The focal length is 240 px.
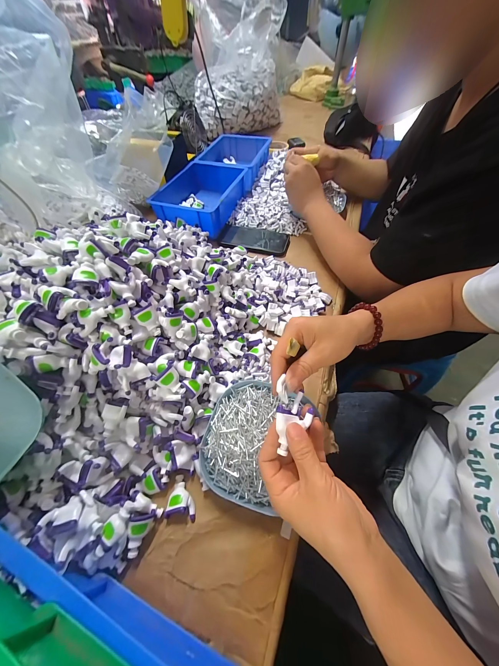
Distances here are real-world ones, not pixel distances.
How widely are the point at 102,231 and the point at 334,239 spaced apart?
43.7 cm

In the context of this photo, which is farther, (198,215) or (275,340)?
(198,215)

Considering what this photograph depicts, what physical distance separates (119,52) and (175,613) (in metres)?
2.355

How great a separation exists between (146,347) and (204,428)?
5.29 inches

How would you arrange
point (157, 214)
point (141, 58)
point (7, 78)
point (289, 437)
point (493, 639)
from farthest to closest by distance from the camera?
point (141, 58), point (157, 214), point (7, 78), point (493, 639), point (289, 437)

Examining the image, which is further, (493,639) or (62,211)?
(62,211)

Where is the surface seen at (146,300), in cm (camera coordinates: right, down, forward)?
(-13.7, -4.3, 31.6)

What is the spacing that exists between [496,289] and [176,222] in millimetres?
595

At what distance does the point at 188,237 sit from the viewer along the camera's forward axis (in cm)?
41.7

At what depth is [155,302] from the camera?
1.066 feet

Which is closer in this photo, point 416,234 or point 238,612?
point 238,612

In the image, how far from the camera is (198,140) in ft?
2.717

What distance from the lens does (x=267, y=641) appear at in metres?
0.223

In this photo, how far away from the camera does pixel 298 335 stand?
0.779 ft

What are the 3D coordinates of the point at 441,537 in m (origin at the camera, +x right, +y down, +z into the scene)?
(0.221, 0.236, 0.273)

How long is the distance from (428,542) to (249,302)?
39.2cm

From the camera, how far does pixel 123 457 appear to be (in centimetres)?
28.7

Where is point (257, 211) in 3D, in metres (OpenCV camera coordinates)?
(0.021, -0.317, 0.618)

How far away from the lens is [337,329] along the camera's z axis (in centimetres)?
23.8

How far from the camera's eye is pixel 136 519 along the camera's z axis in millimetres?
256

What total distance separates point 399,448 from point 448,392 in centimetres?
114.1

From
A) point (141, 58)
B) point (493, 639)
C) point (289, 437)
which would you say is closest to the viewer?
point (289, 437)

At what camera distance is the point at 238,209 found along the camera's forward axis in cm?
64.8
